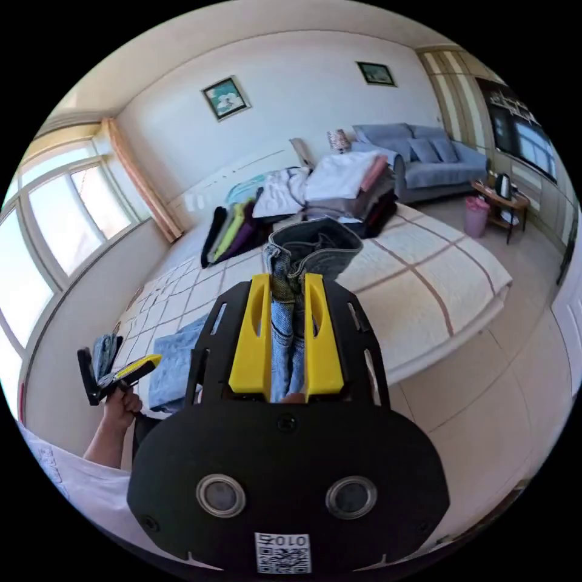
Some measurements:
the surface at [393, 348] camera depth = 0.27 meters.
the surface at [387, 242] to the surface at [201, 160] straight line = 2.30 meters.
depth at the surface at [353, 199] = 0.45 meters.
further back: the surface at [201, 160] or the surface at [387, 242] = The surface at [201, 160].
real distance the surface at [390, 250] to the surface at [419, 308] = 0.21 meters.
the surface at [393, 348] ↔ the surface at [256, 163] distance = 2.25 meters.
